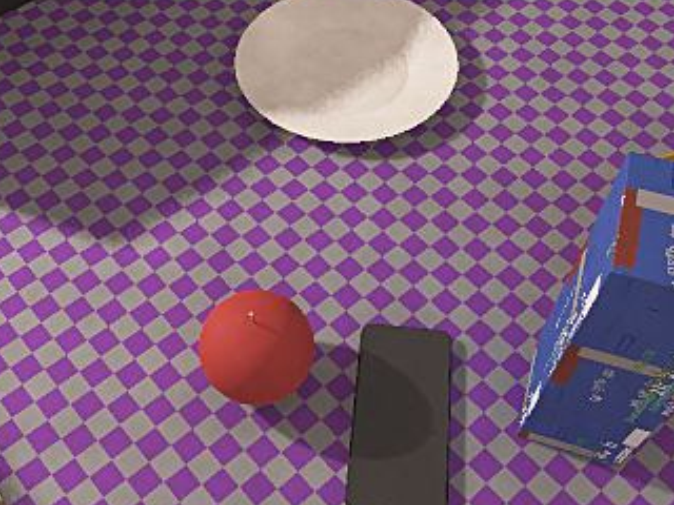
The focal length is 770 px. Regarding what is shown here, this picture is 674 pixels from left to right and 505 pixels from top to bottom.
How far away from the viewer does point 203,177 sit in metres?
0.680

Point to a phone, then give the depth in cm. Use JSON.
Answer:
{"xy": [401, 423], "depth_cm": 54.4}

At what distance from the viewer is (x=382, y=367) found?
56.9cm

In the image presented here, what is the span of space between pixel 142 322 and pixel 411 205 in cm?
24.6

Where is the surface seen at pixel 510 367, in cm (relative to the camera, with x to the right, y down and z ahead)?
(13.1, 8.7, 57.8)

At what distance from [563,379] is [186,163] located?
38.8cm

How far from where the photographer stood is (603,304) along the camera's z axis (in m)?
0.386

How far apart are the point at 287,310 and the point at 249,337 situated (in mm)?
35

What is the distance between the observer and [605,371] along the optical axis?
437 millimetres

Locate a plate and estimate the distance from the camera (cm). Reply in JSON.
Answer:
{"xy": [346, 64], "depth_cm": 75.4}

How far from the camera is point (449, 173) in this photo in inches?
26.91

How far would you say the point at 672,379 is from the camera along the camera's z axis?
0.422 metres

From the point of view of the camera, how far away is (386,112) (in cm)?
71.3

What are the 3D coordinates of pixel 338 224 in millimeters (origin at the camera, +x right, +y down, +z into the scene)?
(1, -24, 652)

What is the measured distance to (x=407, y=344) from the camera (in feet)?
1.902

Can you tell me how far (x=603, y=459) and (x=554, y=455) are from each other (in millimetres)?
33

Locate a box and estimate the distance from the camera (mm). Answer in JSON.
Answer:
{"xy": [649, 306], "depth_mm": 375}
